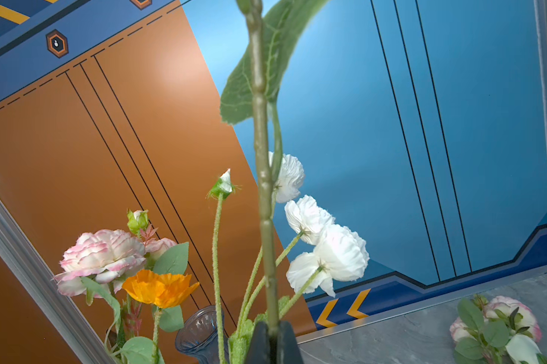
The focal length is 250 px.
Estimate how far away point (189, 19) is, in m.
0.474
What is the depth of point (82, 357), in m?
0.693
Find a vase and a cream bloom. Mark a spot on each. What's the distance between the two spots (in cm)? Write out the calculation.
Vase: at (196, 339), depth ≈ 46.6 cm
Cream bloom: at (308, 219), depth ≈ 22.5 cm
Offset in the image plane ≈ 29.4 cm
Depth offset = 46.6 − 22.5 = 24.1 cm
Total distance = √(offset in the image plane² + depth offset²) = √(29.4² + 24.1²) = 38.0 cm
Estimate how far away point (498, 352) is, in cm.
41.2
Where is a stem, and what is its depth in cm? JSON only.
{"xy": [220, 197], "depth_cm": 23.0}
